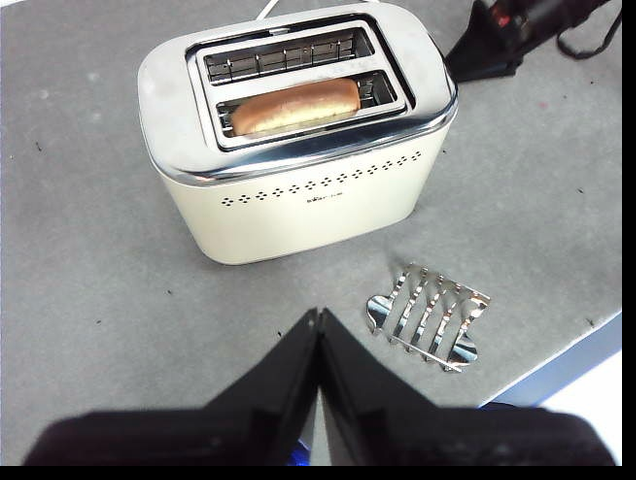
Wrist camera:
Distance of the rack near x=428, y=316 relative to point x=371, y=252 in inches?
Just about 3.5 inches.
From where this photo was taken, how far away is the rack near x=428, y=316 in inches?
About 17.9 inches from the camera.
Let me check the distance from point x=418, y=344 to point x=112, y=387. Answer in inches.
About 11.8 inches.
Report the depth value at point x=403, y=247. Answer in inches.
Depth: 19.3 inches.
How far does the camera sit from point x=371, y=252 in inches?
Approximately 19.1 inches.
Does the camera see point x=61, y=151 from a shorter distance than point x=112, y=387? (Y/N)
N
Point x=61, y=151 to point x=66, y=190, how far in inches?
Approximately 2.3 inches.
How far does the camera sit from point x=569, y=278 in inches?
Roughly 18.9 inches from the viewpoint.
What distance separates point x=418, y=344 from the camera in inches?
Point x=418, y=344 sits about 17.5 inches away.
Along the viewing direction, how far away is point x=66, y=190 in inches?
About 20.2 inches.
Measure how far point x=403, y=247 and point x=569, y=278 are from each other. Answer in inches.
Around 7.1 inches, point to point.
